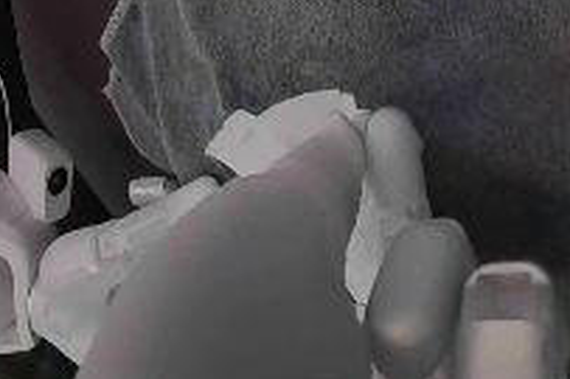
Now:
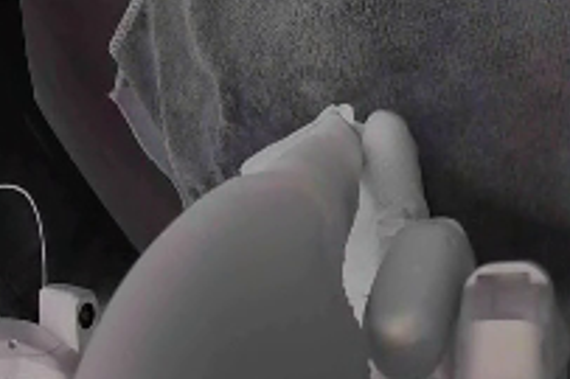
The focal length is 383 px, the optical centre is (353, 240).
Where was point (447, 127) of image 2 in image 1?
[459, 103]
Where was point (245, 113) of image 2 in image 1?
[244, 101]
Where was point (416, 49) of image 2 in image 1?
[424, 21]
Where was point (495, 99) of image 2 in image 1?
[509, 71]
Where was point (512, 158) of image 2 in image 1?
[528, 132]
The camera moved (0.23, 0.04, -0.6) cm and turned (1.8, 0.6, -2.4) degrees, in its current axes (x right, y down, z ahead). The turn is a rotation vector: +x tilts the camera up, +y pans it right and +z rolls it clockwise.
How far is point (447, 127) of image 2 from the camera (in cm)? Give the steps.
In image 1: (459, 103)
Lens distortion: too large to triangulate
Depth ≈ 12.0 cm
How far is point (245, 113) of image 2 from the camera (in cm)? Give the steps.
In image 1: (244, 101)
Lens distortion: too large to triangulate
Depth ≈ 16.5 cm
